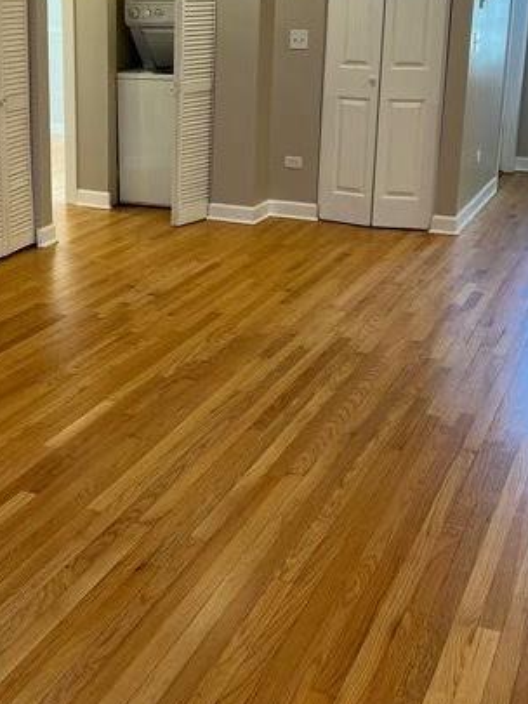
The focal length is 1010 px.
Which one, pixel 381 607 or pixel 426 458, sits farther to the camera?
pixel 426 458

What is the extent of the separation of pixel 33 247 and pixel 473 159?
3.04 m

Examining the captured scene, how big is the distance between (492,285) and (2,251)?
2.69 meters

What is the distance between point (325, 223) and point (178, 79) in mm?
1391

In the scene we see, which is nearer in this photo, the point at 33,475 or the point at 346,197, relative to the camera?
the point at 33,475

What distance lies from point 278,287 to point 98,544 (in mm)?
2656

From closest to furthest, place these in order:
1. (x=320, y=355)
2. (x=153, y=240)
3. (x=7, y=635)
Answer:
(x=7, y=635)
(x=320, y=355)
(x=153, y=240)

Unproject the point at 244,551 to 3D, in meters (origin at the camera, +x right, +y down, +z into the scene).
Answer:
(-0.06, 0.56, 2.92)

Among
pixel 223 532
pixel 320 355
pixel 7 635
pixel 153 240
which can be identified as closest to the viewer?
pixel 7 635

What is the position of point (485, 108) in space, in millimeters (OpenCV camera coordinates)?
(1541, -1703, 7067)

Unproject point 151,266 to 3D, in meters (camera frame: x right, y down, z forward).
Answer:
(-0.63, -0.48, 5.59)

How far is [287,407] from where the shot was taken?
3.87 meters

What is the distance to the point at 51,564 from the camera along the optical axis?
9.16ft

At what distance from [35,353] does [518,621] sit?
7.74 feet

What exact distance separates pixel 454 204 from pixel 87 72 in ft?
8.39

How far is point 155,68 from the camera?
22.1 feet

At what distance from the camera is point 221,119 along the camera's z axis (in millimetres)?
6462

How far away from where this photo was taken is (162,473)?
3.31 metres

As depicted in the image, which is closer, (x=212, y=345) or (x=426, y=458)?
(x=426, y=458)

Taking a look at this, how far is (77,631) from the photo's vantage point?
2529 mm

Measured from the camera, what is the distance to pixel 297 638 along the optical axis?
8.43 ft

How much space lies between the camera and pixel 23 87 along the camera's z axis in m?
5.49

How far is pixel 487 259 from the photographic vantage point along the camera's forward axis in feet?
19.6
